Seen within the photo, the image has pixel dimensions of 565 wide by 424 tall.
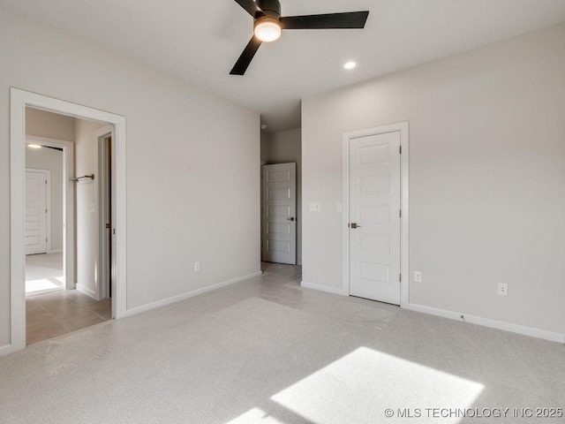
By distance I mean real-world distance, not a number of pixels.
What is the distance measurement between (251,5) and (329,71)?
1685 mm

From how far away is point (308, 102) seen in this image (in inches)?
159

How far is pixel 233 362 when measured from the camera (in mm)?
2119

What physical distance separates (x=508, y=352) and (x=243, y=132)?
4074 mm

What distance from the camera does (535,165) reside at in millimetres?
2529

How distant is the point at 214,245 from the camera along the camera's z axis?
398cm

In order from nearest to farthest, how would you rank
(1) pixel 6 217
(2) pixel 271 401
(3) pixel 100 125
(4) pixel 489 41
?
(2) pixel 271 401 < (1) pixel 6 217 < (4) pixel 489 41 < (3) pixel 100 125

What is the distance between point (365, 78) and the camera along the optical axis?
344 centimetres

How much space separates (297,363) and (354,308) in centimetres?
136

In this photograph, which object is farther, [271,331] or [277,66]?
[277,66]

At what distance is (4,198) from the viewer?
7.25ft

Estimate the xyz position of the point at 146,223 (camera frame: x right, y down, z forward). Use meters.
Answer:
(-1.55, 0.13, 3.17)

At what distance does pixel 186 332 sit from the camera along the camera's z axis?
2621mm

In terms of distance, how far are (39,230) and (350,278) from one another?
314 inches

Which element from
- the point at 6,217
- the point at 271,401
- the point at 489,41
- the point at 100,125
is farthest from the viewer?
the point at 100,125

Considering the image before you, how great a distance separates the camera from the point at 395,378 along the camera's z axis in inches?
76.1

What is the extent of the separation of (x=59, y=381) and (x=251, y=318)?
1583 mm

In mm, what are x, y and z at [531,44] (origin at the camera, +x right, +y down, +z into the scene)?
(2261, -1522, 2543)

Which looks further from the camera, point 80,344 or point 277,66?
point 277,66

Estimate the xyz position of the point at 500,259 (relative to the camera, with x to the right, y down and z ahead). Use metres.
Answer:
(2.10, 0.46, 2.70)

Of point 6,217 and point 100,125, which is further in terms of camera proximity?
point 100,125

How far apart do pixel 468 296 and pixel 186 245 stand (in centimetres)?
325

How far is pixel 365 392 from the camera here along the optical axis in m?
1.79
